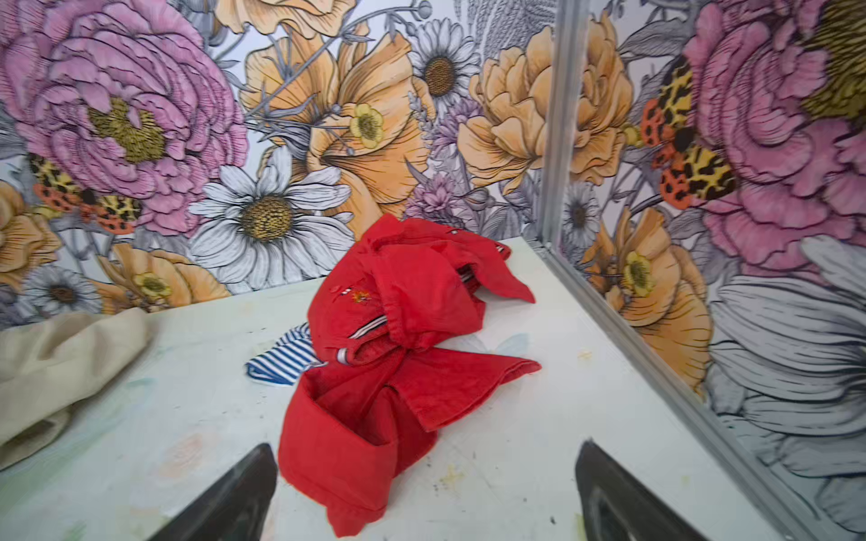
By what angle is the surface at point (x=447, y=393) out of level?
Approx. 24 degrees

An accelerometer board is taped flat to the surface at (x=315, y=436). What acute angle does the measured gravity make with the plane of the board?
Approx. 29 degrees

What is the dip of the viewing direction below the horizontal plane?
Approx. 33 degrees

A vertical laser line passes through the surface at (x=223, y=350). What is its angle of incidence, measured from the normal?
Approx. 0 degrees

